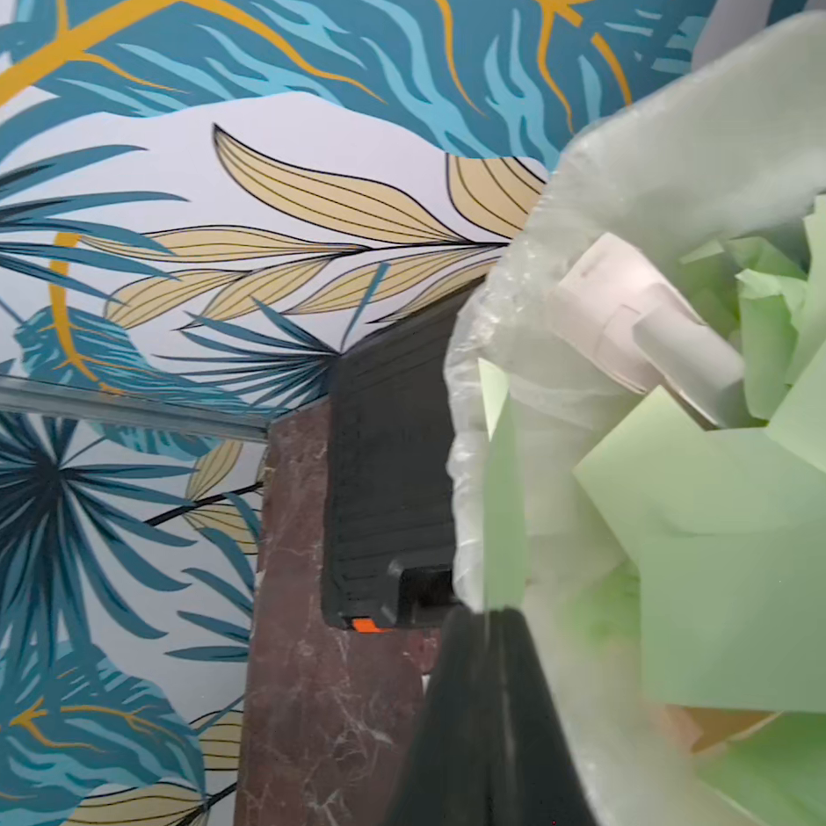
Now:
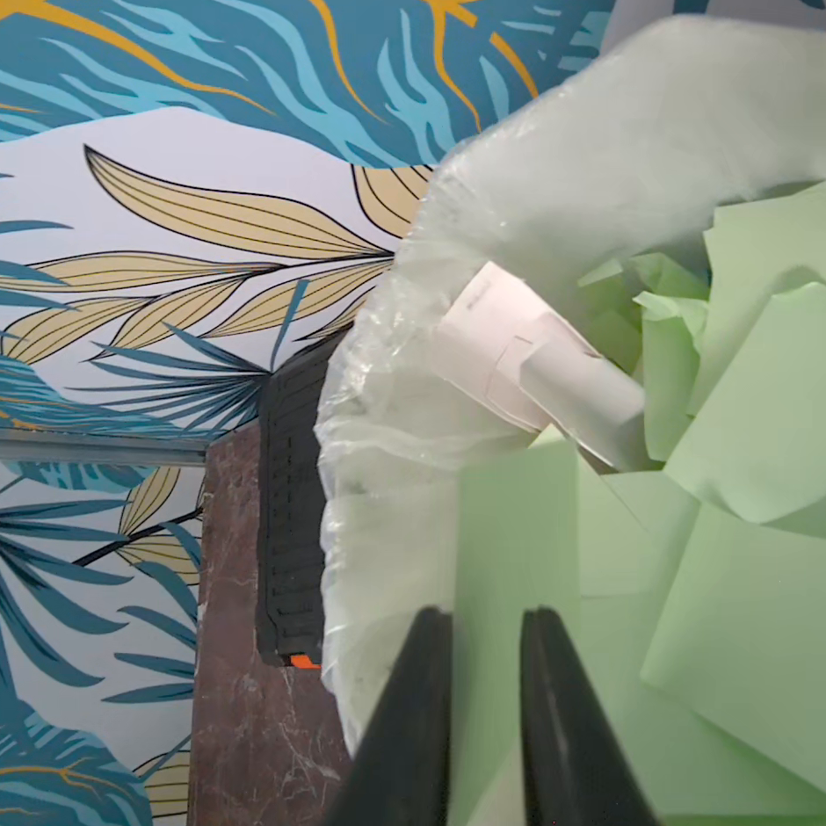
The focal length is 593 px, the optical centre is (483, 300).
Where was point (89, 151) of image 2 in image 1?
[217, 130]
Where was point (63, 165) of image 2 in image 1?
[192, 141]
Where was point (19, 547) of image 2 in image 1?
[99, 502]
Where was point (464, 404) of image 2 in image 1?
[576, 361]
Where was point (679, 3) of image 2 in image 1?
[775, 10]
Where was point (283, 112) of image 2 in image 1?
[393, 100]
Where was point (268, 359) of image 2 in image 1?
[339, 340]
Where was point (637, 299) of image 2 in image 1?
[739, 276]
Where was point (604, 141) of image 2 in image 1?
[725, 126]
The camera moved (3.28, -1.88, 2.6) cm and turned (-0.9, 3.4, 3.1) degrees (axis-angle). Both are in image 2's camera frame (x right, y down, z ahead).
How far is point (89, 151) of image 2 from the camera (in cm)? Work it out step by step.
In image 1: (217, 130)
Lens distortion: small, but non-square pixels can throw off triangulation
Depth by eye ≈ 37.6 cm
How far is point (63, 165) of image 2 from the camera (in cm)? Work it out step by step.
In image 1: (192, 141)
Lens distortion: small, but non-square pixels can throw off triangulation
Depth by eye ≈ 38.3 cm
